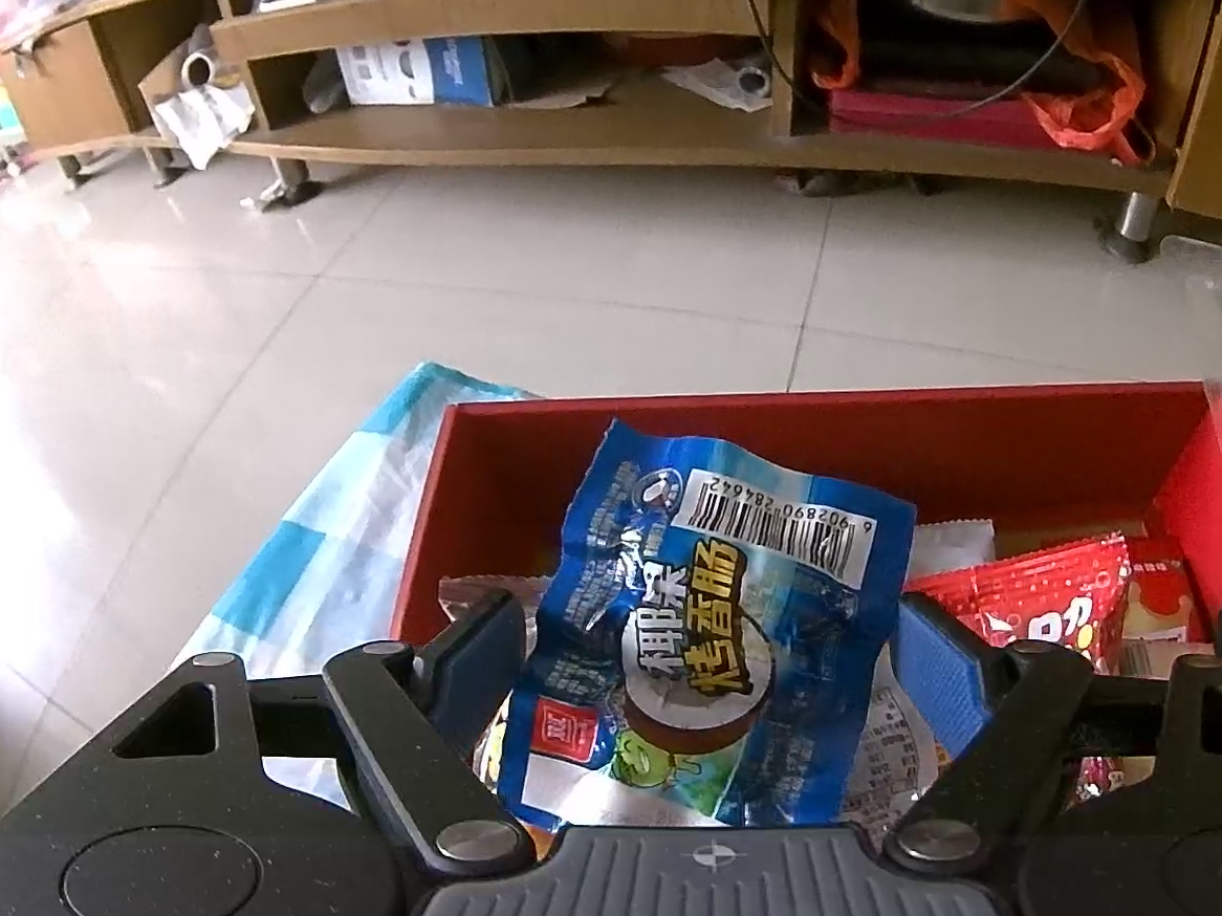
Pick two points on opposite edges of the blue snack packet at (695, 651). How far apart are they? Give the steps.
Physical size ≈ 6.5 cm
Opposite edges: (540, 606), (868, 703)
Size in the image = √((868 - 540)² + (703 - 606)²) = 342 px
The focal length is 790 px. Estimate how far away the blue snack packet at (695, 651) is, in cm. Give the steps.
Depth = focal length × physical size / size in the image = 790 × 6.5 / 342 = 15.0 cm
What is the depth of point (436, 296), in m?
0.82
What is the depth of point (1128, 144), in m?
0.68
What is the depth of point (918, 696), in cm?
12.4
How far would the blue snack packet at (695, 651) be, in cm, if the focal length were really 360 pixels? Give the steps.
Depth = focal length × physical size / size in the image = 360 × 6.5 / 342 = 6.8 cm
